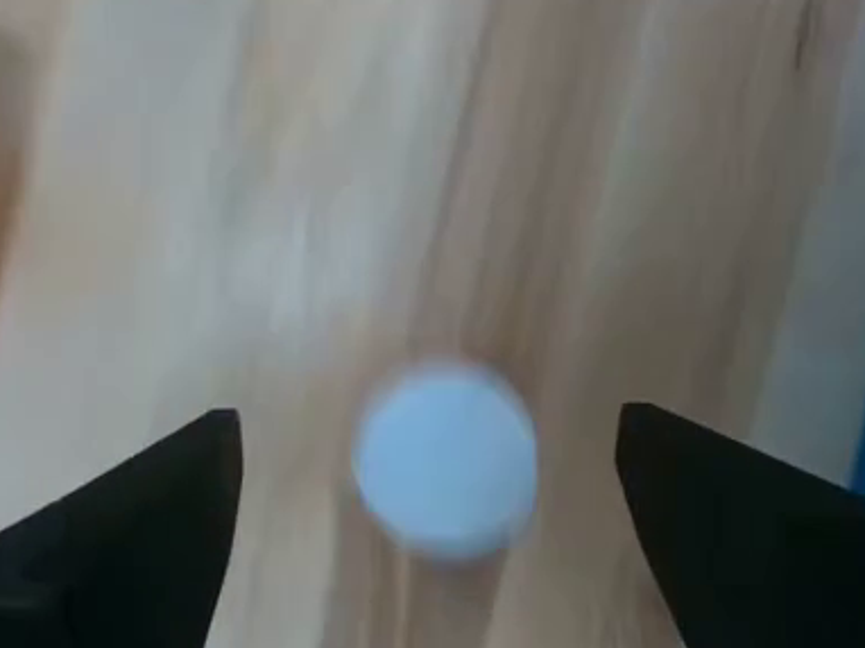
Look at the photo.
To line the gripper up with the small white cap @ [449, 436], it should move 0.002m to the right and 0.006m up.
